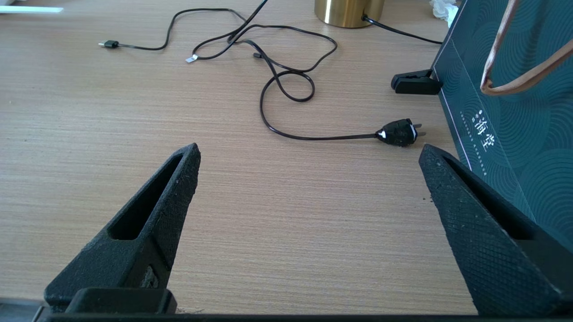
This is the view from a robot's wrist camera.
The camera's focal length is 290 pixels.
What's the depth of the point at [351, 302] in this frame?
Its depth is about 9.7 inches.
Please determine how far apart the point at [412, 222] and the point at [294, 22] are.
I get 15.2 inches.
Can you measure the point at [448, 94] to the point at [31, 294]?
I get 19.5 inches.
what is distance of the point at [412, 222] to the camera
The point at [412, 222] sits about 11.4 inches away.
